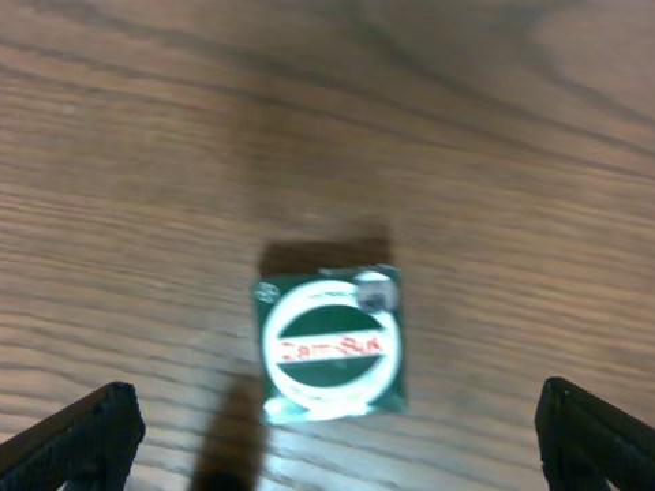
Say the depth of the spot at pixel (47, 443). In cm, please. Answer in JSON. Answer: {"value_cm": 6.6}
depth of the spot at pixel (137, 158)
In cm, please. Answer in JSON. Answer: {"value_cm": 21.5}
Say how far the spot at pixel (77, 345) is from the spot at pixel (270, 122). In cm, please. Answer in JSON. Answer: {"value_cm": 14.6}
